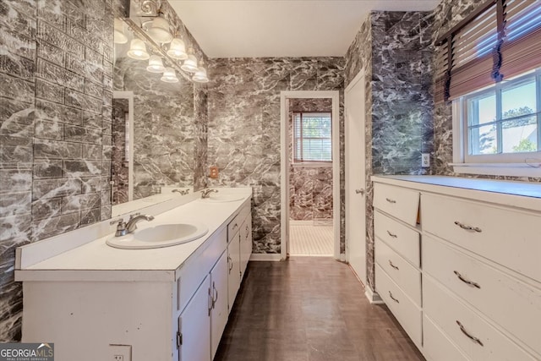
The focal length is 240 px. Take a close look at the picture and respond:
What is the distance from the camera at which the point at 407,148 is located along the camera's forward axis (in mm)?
2033

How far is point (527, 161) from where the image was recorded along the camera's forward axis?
1.33 metres

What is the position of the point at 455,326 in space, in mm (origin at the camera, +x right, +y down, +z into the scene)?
(847, 671, 1082)

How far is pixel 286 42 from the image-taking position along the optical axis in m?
2.54

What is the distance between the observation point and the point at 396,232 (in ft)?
5.25

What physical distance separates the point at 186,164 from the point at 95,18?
49.3 inches

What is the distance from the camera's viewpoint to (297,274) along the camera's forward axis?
256 cm

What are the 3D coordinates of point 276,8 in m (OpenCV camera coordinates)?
(0.05, -1.45, 1.99)

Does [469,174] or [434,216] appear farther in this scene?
[469,174]

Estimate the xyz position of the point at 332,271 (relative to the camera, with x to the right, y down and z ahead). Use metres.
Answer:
(0.69, 1.01, 2.62)

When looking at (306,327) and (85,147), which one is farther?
(306,327)

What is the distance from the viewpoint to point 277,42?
100.0 inches

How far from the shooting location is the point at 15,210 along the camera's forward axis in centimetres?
83

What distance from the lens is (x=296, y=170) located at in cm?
469

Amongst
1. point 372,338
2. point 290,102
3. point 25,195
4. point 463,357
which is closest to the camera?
point 25,195

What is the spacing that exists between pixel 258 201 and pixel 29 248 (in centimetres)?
221

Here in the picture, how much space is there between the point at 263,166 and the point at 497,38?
7.21 feet

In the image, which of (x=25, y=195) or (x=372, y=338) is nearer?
(x=25, y=195)

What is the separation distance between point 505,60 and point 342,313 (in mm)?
1981

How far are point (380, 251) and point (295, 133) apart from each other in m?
3.27

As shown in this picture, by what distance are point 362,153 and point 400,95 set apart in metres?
0.58

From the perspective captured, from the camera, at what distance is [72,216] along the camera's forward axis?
41.3 inches

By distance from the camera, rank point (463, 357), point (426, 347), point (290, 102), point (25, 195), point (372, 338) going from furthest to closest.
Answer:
point (290, 102) > point (372, 338) > point (426, 347) > point (463, 357) > point (25, 195)
